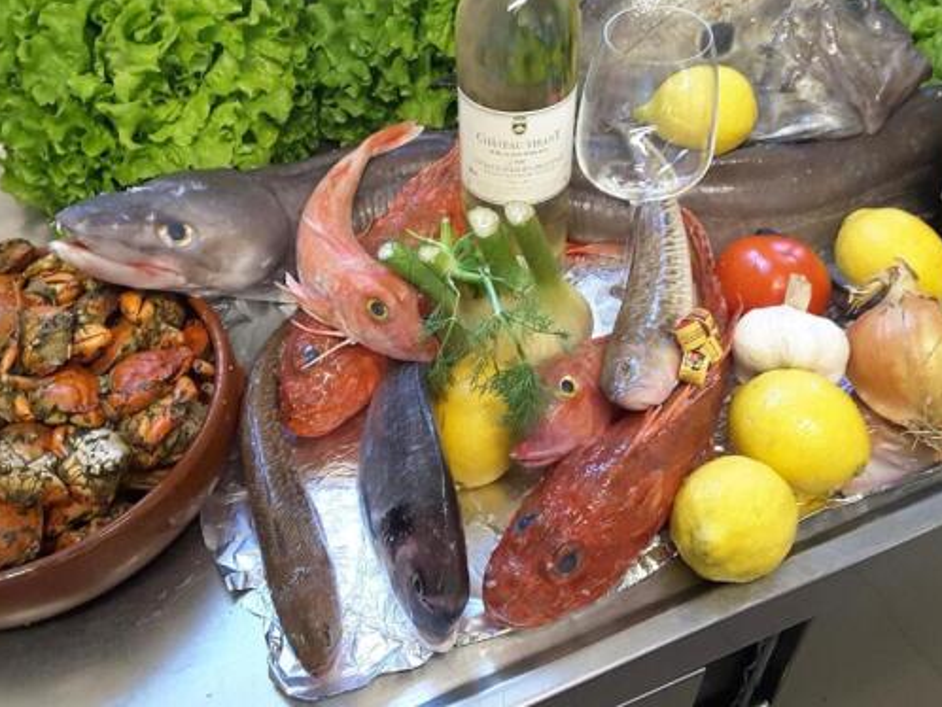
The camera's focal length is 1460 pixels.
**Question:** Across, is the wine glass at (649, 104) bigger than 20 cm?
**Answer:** No

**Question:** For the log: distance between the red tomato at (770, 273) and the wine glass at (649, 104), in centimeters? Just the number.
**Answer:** 12.7

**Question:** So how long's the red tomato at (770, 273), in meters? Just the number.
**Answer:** 0.069

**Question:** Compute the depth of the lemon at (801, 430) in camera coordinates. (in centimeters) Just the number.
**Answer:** 80.5

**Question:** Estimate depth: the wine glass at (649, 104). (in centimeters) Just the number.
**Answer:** 88.8

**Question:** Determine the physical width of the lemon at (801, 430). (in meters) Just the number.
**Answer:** 0.057

